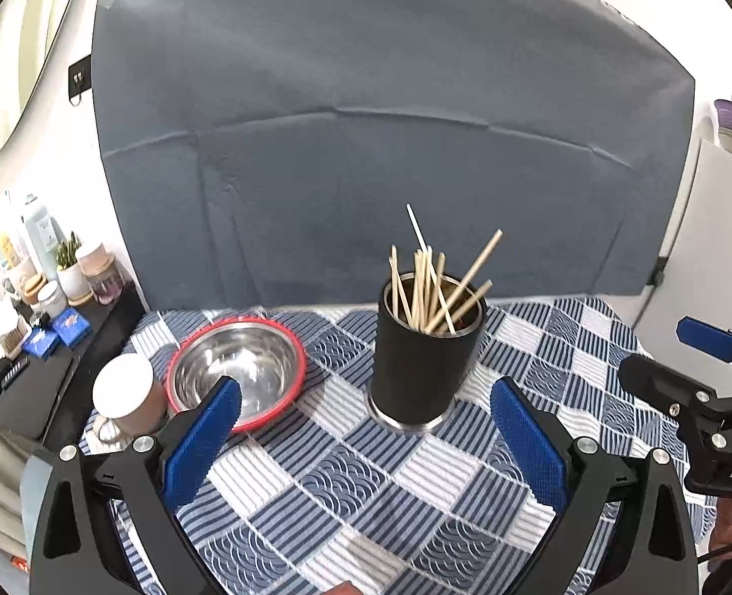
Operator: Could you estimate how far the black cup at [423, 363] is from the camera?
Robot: 28.3 cm
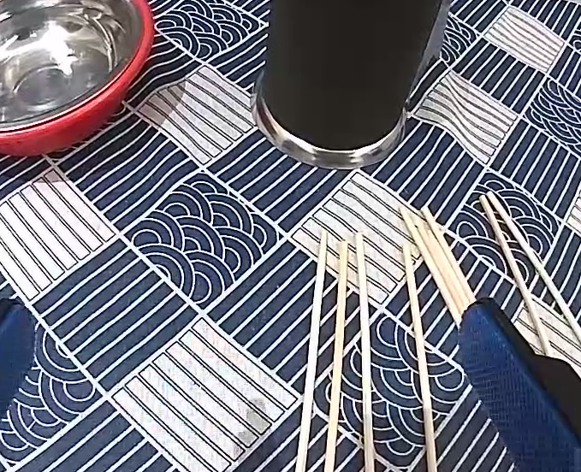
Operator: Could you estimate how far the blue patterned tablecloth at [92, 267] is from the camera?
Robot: 31.1 cm
